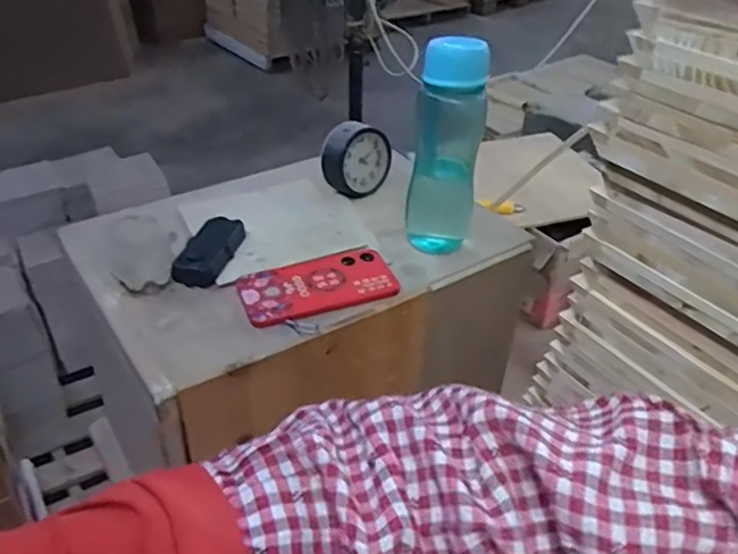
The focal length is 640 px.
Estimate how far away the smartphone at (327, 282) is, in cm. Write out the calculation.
Edge pixels: (241, 305), (390, 268)
True span across the line of sight: about 16.5 cm
Span in the image = sqrt((390 - 241)^2 + (305 - 268)^2) = 154 px
Depth = focal length * true span / span in the image = 640 * 16.5 / 154 = 68.6 cm
